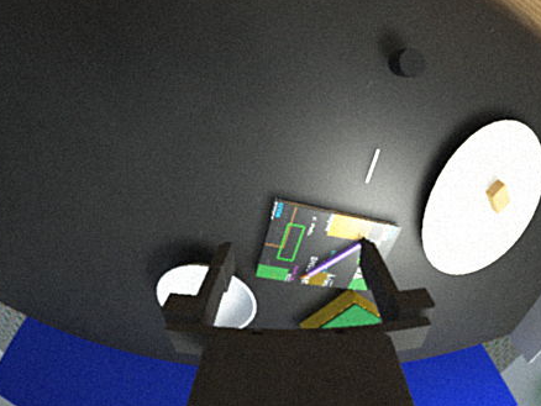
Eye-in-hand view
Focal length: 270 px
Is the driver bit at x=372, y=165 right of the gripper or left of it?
Right.
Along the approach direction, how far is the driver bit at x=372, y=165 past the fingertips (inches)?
That'd be 6.0 inches.
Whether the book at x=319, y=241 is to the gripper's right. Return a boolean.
true
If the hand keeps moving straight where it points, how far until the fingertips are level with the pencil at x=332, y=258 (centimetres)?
14.4 centimetres ahead.
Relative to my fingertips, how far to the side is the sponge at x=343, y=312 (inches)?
From here, 2.8 inches to the right.
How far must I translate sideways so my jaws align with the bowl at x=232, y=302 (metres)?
It's 0.097 metres to the left.
